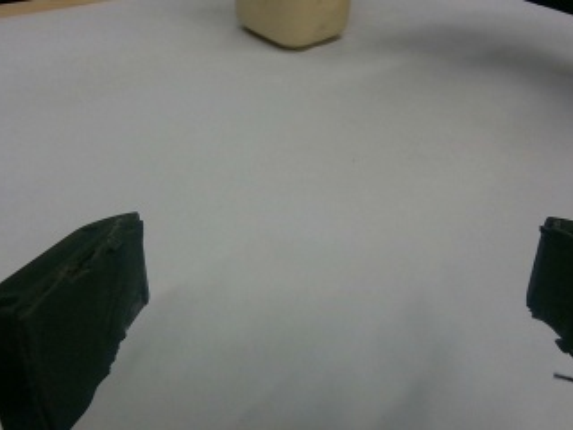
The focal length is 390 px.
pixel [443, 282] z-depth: 17.1 centimeters
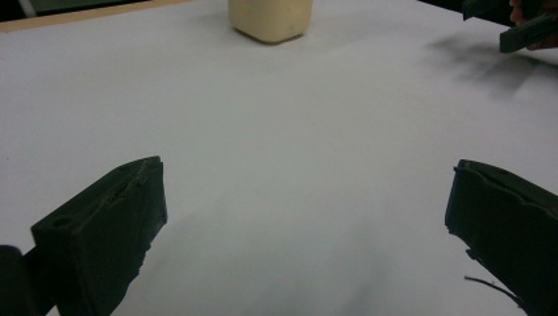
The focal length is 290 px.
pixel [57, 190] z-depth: 16.7 centimeters
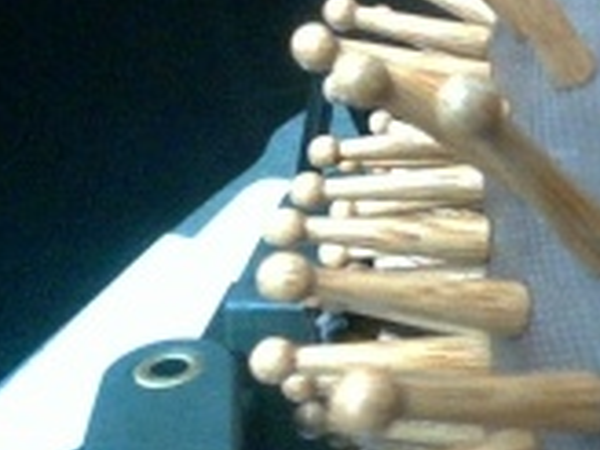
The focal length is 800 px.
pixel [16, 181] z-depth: 118.0 centimeters
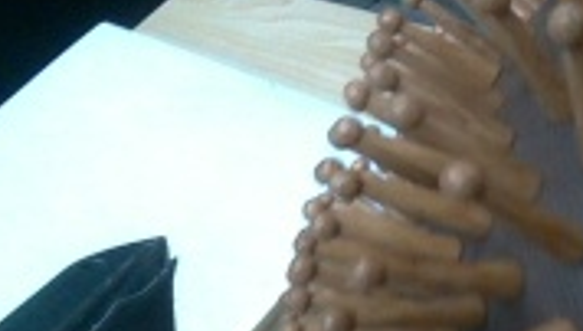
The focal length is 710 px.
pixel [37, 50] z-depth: 116.5 centimeters
